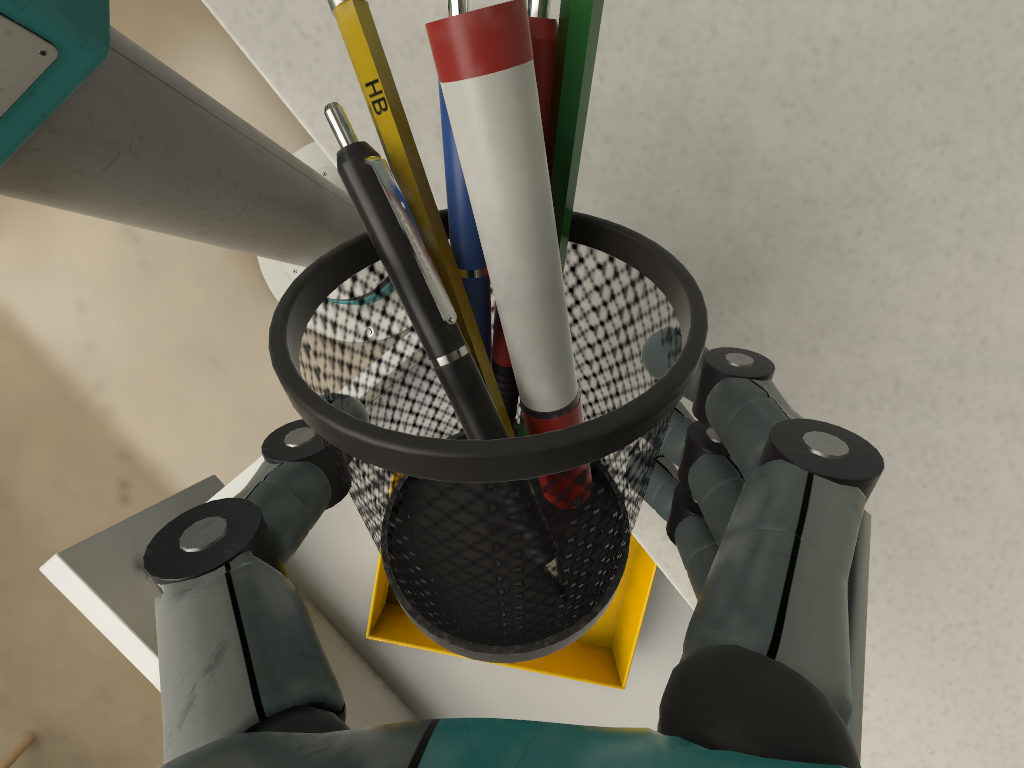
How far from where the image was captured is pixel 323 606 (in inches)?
15.52

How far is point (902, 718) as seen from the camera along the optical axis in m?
0.236

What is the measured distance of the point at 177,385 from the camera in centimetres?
116.2

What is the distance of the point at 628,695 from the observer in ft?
1.307

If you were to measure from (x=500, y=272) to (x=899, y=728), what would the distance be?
0.330 meters

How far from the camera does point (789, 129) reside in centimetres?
19.6

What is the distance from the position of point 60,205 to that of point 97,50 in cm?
18.6

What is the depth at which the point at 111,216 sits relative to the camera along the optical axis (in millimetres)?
427

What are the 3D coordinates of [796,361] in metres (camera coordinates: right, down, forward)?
(0.136, -0.011, 0.211)

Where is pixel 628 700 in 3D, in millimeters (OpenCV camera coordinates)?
(106, 287, 399)

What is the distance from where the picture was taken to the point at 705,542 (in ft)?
0.326

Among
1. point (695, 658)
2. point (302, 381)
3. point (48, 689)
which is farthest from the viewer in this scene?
point (48, 689)

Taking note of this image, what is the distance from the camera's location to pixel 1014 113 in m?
0.192

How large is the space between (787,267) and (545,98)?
6.59 inches

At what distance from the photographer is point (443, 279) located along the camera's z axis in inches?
4.24

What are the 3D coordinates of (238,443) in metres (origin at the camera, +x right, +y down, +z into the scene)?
(-0.734, 0.160, 1.181)

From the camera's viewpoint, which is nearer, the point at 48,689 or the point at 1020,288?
the point at 1020,288

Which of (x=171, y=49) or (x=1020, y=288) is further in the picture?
(x=171, y=49)

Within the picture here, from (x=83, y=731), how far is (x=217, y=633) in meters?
2.050

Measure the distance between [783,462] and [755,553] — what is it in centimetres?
2.0

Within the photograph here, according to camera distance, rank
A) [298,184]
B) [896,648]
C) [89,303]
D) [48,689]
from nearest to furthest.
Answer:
[896,648] < [298,184] < [89,303] < [48,689]

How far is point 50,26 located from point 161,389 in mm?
1158

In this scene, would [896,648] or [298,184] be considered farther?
[298,184]
